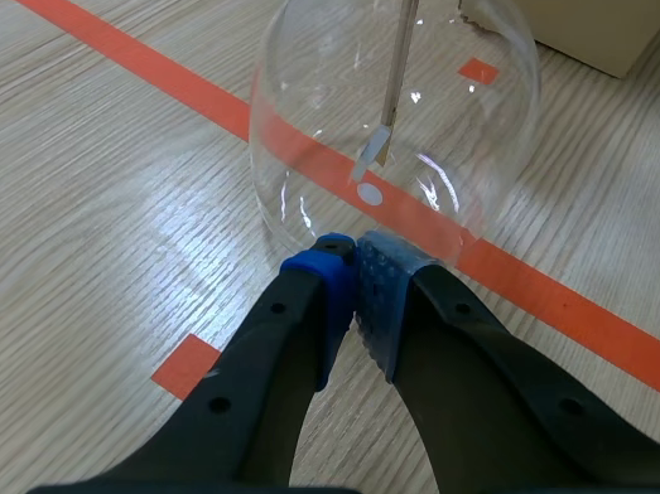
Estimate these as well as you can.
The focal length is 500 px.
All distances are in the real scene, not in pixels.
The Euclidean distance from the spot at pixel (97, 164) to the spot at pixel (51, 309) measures 6.9 cm.
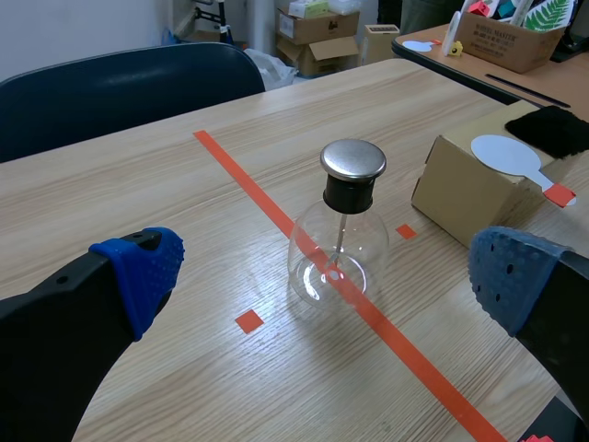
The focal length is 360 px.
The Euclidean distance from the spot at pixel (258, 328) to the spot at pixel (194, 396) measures 7.8 cm.
